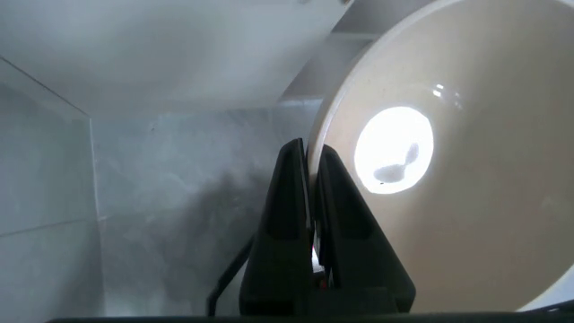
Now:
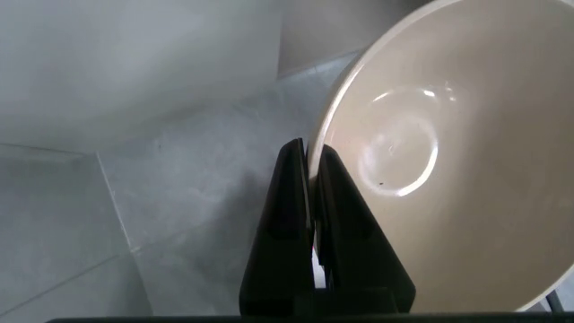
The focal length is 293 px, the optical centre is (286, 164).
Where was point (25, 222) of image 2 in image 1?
[31, 165]
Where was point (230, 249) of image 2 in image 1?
[195, 238]
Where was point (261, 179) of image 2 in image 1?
[239, 181]
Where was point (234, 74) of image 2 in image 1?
[251, 89]
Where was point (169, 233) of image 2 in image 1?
[140, 211]
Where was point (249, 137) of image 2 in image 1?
[236, 142]
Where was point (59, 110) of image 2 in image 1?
[113, 77]
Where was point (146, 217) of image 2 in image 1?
[122, 191]
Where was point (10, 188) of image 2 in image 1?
[27, 130]
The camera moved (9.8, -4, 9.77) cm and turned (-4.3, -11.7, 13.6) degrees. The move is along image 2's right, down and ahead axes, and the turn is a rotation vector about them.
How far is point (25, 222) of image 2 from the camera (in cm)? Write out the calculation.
In image 1: (31, 165)
Lens distortion: small
Corrected for the turn = (31, 165) rotated by (4.3, 11.7, -13.6) degrees = (125, 190)
Shift in x = 125 - 25 = 100 px
Pixels from centre = 125 - 286 = -161 px
Depth = (focal length × move right - pixels from centre × move ahead) / shift = (293 × 9.8 - (-161) × 9.77) / 100 = (2871.4 - (-1572.97)) / 100 = 4444.37 / 100 = 44.4 cm
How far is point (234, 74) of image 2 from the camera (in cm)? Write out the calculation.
In image 1: (251, 89)
Lens distortion: small
Corrected for the turn = (251, 89) rotated by (4.3, 11.7, -13.6) degrees = (291, 69)
Shift in x = 291 - 234 = 57 px
Pixels from centre = 291 - 286 = 5 px
Depth = (focal length × move right - pixels from centre × move ahead) / shift = (293 × 9.8 - 5 × 9.77) / 57 = (2871.4 - 48.85) / 57 = 2822.55 / 57 = 49.5 cm
